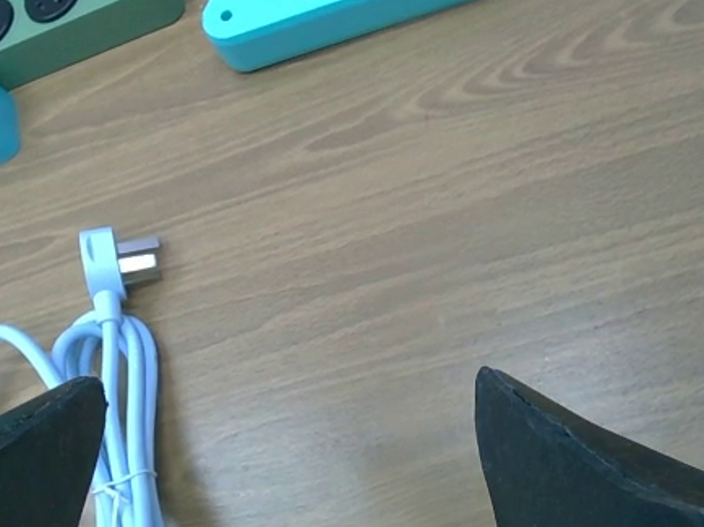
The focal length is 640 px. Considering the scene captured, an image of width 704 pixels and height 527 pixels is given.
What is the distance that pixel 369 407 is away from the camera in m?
0.273

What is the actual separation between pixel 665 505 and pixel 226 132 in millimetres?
300

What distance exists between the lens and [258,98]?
0.342m

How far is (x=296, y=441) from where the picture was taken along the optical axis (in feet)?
0.902

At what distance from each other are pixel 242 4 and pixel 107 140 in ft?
0.349

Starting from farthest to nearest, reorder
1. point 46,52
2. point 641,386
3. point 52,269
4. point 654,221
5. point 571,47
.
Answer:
point 46,52, point 52,269, point 571,47, point 654,221, point 641,386

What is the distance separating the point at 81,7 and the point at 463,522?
0.330 m

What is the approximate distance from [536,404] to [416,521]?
155 millimetres

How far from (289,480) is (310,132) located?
6.68 inches

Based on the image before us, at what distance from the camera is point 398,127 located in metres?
0.318

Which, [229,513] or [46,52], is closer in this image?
[229,513]

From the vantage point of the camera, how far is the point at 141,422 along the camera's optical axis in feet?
0.882

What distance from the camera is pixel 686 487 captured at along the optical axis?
83mm

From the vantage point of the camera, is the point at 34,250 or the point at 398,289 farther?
the point at 34,250

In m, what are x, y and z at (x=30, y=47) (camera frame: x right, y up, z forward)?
(-0.185, 0.124, 0.363)

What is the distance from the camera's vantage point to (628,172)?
0.936ft

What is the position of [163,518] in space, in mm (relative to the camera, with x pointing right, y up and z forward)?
(-79, -106, 256)

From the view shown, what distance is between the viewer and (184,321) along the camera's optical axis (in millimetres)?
306

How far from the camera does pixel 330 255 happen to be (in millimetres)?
302

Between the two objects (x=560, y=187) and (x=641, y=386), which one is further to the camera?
(x=560, y=187)

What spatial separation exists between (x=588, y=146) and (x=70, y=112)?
0.922 feet

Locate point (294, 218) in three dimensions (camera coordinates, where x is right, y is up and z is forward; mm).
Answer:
(-28, 22, 313)

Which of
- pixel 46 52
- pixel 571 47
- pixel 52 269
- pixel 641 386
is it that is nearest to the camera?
pixel 641 386
